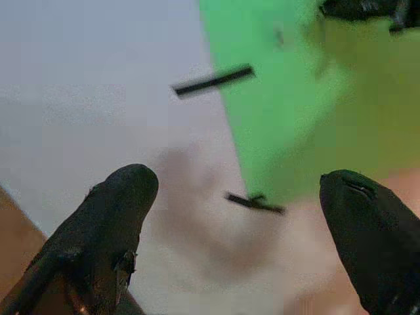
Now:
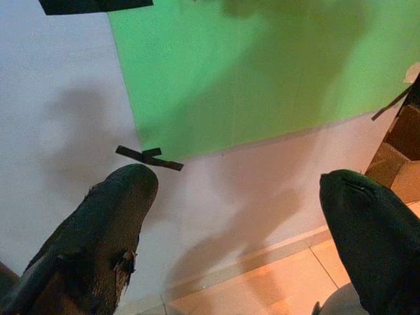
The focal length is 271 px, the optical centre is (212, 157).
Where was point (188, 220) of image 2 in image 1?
[291, 266]
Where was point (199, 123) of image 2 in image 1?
[298, 169]
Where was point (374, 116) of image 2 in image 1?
out of view
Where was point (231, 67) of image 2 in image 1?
[326, 116]
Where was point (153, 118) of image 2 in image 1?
[257, 167]
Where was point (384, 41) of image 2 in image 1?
out of view
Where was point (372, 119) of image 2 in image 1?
out of view
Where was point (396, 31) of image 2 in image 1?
out of view
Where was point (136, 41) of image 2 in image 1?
[243, 106]
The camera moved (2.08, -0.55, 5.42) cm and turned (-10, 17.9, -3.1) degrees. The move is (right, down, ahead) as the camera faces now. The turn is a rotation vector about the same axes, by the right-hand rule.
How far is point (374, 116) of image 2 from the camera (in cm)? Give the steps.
In image 1: out of view, so can't triangulate
Depth ~ 65.0 cm
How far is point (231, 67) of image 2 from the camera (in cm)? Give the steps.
In image 1: (326, 116)
Lens distortion: small
With the camera's turn undone = (326, 116) rotated by (10, -17.9, 3.1) degrees = (241, 75)
Parallax in x = 241 - 231 = 10 px
Pixels from centre = 241 - 212 = 29 px
Depth = (focal length * move right - pixels from centre * move ahead) / parallax = (271 * 2.08 - 29 * 5.42) / 10 = (563.68 - 157.18) / 10 = 406.5 / 10 = 40.6 cm
